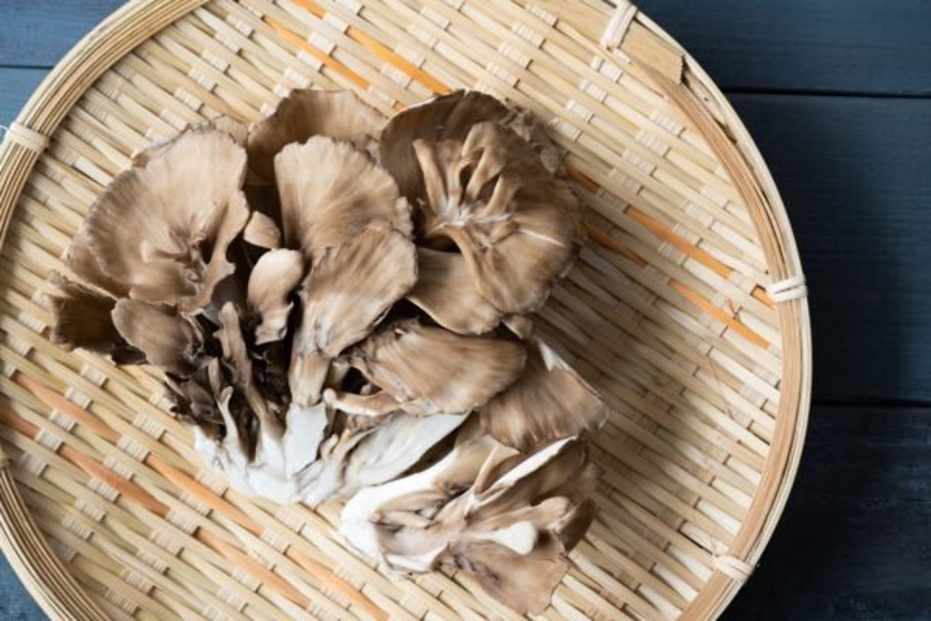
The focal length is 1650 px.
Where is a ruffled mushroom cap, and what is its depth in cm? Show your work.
Location: (483, 517)
Edges: (340, 527), (591, 511)
Apparent size = sqrt((591 - 340)**2 + (527 - 511)**2) = 252 px
Physical size ~ 6.9 cm
Depth = focal length * physical size / apparent size = 1650 * 6.9 / 252 = 45.2 cm
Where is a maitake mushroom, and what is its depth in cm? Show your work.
Location: (357, 323)
Edges: (134, 156), (590, 500)
Apparent size = sqrt((590 - 134)**2 + (500 - 156)**2) = 571 px
Physical size ~ 15.3 cm
Depth = focal length * physical size / apparent size = 1650 * 15.3 / 571 = 44.2 cm
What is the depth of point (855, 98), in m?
0.55
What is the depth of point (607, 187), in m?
0.49
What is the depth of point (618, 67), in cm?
48.9
